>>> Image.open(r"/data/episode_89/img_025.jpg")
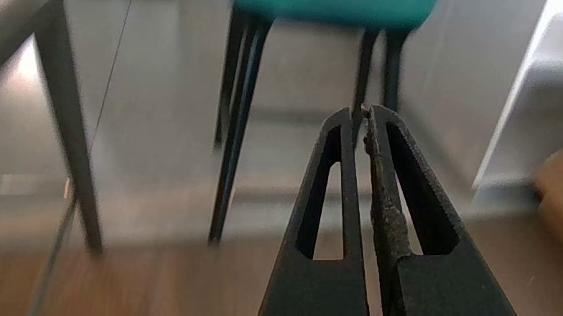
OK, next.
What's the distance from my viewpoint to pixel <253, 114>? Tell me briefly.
About 5 ft from the camera.

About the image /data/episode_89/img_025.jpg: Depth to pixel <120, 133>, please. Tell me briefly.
It's about 5 ft away.

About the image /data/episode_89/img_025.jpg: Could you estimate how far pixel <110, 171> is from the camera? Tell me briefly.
About 4 ft from the camera.

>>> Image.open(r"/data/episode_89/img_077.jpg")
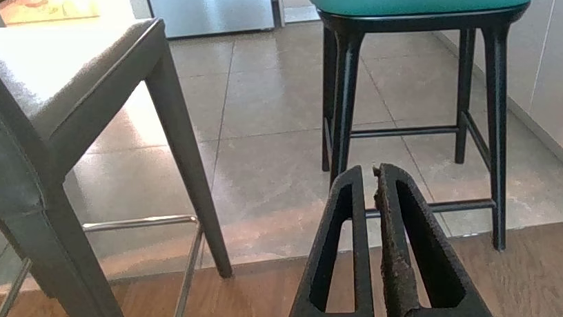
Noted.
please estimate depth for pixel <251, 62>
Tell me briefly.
Roughly 7 ft.

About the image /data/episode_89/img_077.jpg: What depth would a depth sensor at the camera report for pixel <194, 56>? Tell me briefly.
8 ft from the camera.

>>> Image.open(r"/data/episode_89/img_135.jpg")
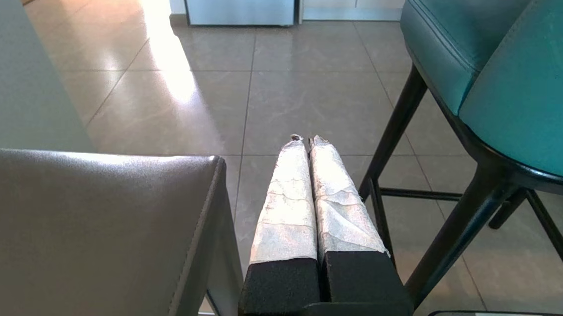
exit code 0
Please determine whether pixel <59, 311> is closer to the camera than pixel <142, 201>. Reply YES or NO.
YES

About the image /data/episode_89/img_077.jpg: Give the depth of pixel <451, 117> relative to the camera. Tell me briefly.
That's 5 ft.

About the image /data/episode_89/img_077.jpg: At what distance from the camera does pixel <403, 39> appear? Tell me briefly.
7 ft or so.

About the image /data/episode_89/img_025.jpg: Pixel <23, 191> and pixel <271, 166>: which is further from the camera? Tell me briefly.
The farther one is pixel <271, 166>.

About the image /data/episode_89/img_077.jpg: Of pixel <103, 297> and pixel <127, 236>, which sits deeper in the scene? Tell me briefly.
I think pixel <127, 236>.

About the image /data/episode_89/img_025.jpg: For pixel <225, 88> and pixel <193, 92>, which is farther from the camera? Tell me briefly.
Pixel <193, 92>, I'd say.

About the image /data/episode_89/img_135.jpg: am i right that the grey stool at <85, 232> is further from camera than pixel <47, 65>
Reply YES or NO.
NO

